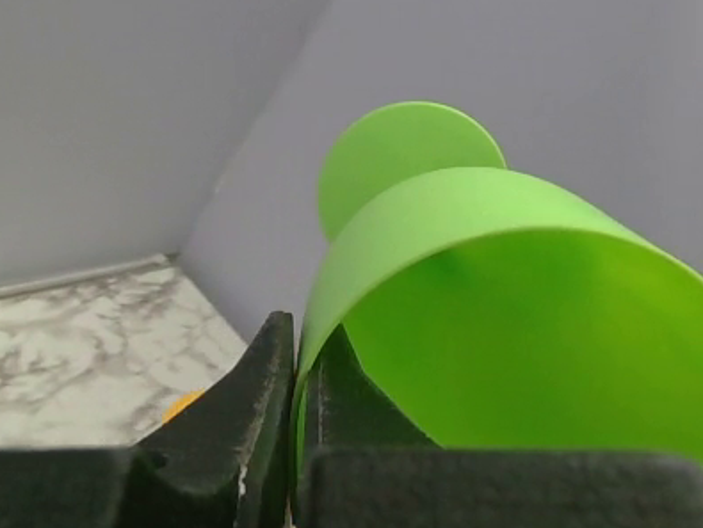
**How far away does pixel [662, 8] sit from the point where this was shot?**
695 millimetres

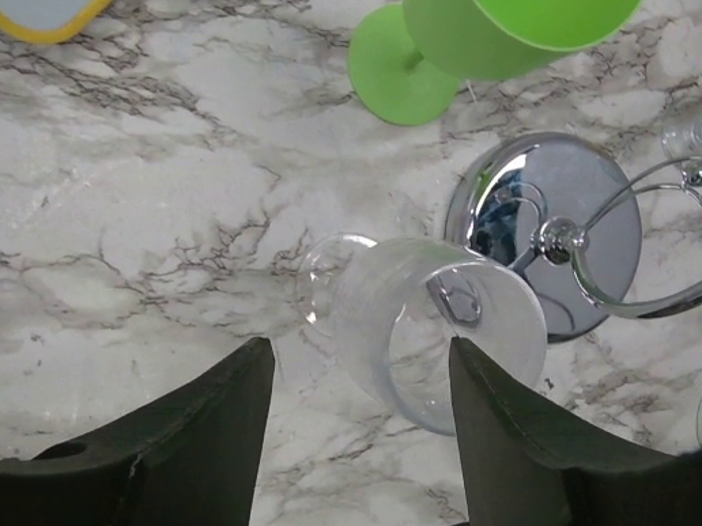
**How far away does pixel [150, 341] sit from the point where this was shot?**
317 millimetres

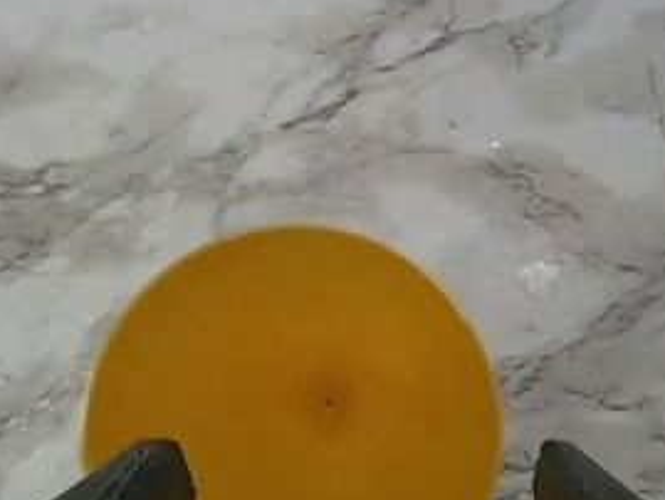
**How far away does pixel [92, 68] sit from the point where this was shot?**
372 millimetres

